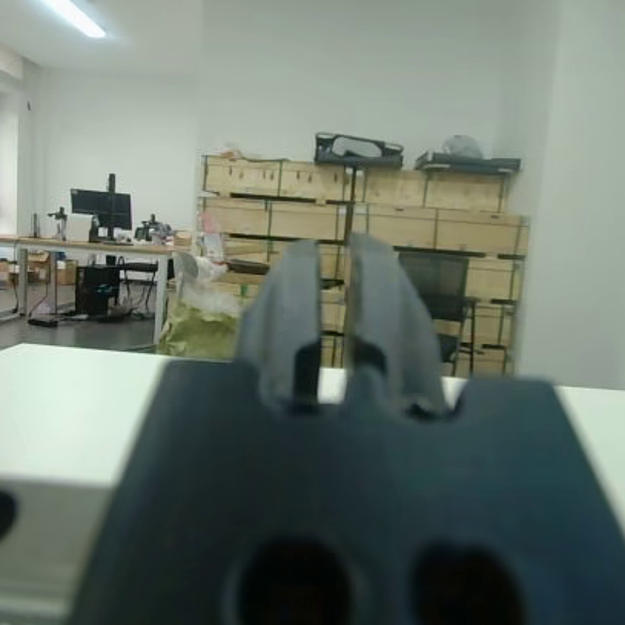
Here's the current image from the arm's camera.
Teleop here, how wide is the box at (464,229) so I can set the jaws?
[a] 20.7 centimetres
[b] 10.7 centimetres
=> a
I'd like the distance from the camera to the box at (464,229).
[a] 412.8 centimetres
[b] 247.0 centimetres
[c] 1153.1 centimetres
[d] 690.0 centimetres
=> b
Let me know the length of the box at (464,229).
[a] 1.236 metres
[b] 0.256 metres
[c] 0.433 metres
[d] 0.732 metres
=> c
